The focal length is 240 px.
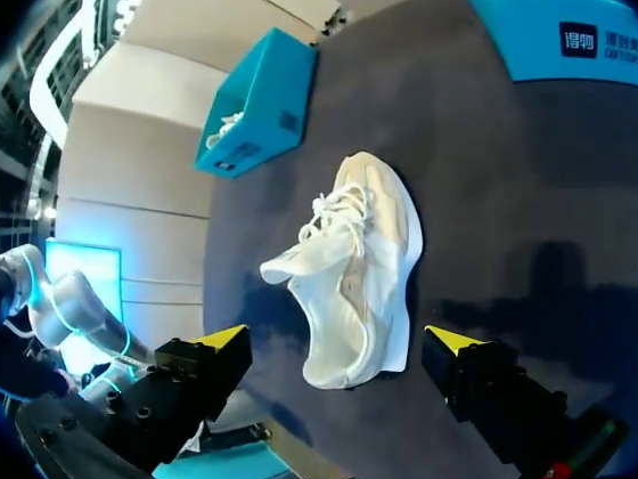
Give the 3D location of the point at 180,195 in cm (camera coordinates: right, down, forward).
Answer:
(-109.9, -34.6, 165.2)

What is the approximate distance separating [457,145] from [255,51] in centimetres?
57.2

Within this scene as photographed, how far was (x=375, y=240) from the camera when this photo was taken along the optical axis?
0.243 m

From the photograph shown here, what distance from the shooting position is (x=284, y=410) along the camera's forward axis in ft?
1.436

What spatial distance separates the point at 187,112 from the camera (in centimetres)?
136.2

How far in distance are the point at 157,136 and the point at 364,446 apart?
1.889m

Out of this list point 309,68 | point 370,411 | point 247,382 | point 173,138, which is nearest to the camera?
point 370,411

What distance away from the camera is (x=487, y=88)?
20.6cm

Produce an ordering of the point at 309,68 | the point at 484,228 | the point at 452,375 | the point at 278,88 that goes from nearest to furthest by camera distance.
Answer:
the point at 452,375
the point at 484,228
the point at 278,88
the point at 309,68

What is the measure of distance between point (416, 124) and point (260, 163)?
16.69 inches

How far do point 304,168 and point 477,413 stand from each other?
0.459 meters

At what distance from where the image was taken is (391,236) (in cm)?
24.5

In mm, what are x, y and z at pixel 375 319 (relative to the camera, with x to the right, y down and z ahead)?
(53, 77, 217)

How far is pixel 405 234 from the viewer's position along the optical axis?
0.252 meters

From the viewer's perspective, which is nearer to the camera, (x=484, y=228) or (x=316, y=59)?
(x=484, y=228)

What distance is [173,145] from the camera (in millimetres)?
1397

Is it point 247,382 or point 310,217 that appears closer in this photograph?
point 310,217

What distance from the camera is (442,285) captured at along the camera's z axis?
24.4 cm

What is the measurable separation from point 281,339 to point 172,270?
68.48 inches

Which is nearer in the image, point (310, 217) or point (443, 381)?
point (443, 381)

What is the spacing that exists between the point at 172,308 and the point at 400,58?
2.213 m

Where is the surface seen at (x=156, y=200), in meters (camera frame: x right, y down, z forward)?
(-1.268, -0.306, 1.540)

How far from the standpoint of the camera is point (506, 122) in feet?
0.630
